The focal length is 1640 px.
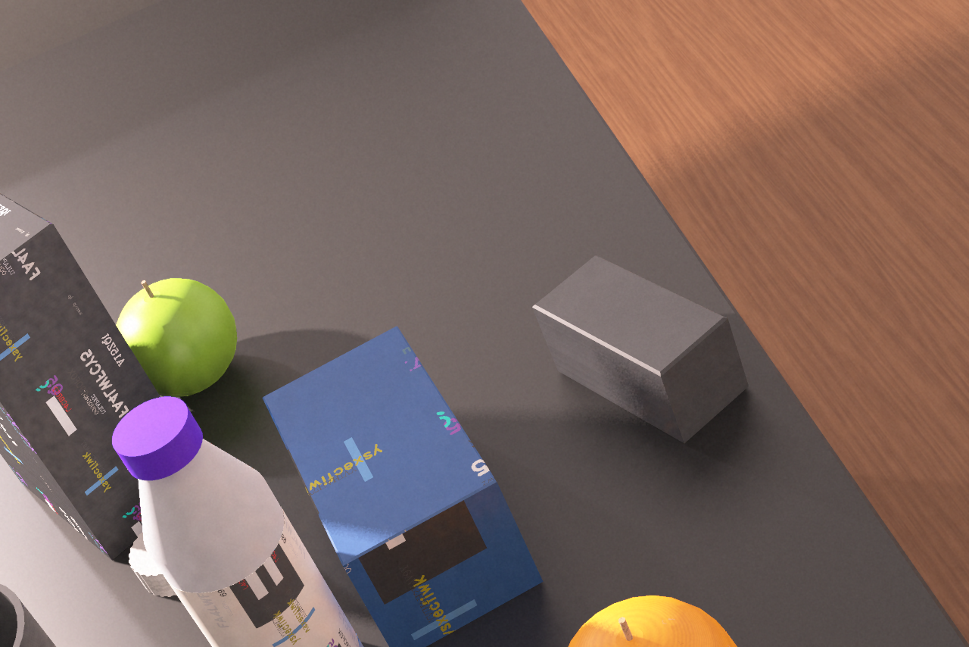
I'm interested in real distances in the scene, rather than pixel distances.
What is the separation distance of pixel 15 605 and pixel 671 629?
10.44 inches

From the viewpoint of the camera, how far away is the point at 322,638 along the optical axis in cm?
65.3

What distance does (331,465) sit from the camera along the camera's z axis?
69.5 cm

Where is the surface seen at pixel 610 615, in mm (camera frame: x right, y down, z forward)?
(45, 105, 590)

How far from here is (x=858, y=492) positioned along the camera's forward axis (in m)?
0.68

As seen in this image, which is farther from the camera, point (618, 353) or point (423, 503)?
point (618, 353)

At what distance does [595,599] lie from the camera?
0.68 m

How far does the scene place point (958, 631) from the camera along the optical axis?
613 millimetres

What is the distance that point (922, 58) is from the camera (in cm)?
208.6

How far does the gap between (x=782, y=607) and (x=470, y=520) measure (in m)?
0.13

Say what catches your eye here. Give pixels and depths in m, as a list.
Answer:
- box (402, 492): 0.669 m

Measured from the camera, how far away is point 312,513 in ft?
2.54

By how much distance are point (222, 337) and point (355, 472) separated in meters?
0.19

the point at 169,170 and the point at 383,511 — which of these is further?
the point at 169,170

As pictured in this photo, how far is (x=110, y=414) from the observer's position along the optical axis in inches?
30.23

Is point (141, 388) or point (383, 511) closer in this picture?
point (383, 511)

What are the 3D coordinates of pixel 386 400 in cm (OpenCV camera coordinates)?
(-4.3, 3.3, 71.6)

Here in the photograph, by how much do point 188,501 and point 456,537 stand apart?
11.8 cm
